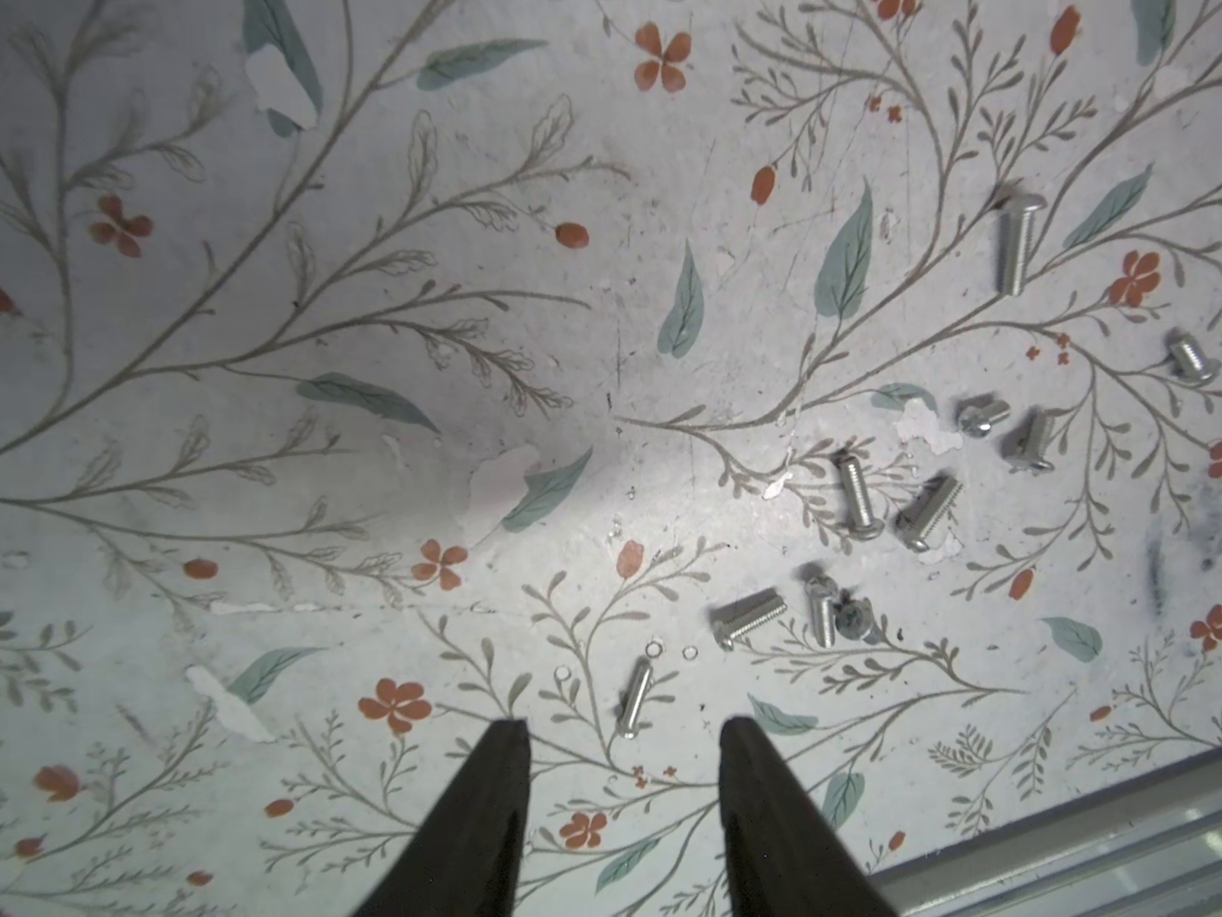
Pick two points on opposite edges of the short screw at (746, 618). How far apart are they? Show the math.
Actual size ~ 2.3 cm
Endpoints: (716, 641), (778, 595)
Size in the image = sqrt((778 - 716)**2 + (641 - 595)**2) = 77 px
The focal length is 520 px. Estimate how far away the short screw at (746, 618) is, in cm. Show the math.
Depth = focal length * actual size / size in the image = 520 * 2.3 / 77 = 15.5 cm
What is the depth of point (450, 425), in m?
0.135
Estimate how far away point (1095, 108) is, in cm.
13.4
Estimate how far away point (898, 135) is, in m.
0.130
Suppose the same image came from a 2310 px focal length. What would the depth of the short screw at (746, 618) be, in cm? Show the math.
Depth = focal length * actual size / size in the image = 2310 * 2.3 / 77 = 69.0 cm
